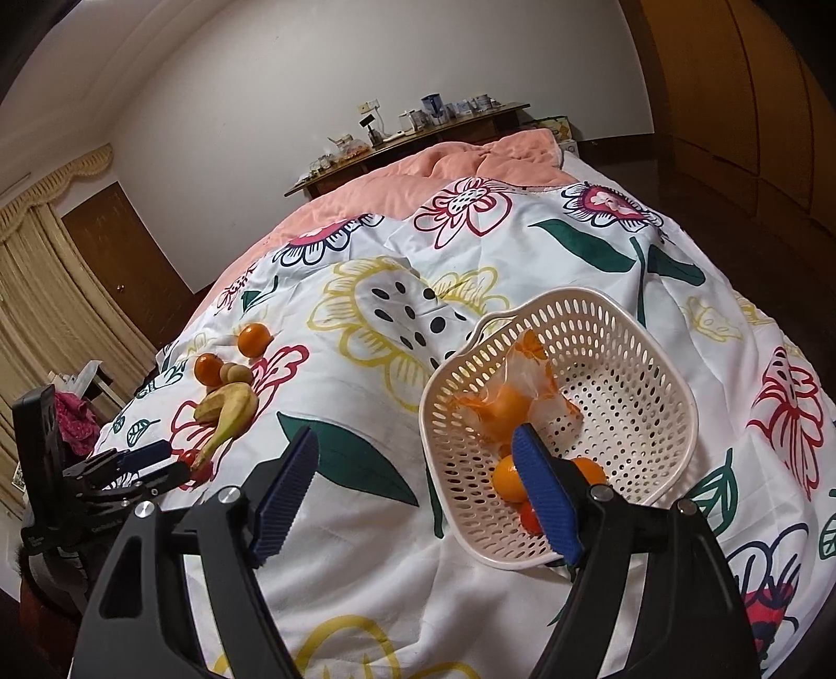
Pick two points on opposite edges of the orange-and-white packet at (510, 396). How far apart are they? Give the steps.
Physical span ≈ 7.7 cm
Edges: (465, 423), (553, 373)
Apparent span = √((553 − 465)² + (423 − 373)²) = 101 px
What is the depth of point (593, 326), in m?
0.216
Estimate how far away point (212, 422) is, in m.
0.281
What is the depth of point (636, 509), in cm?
6.4
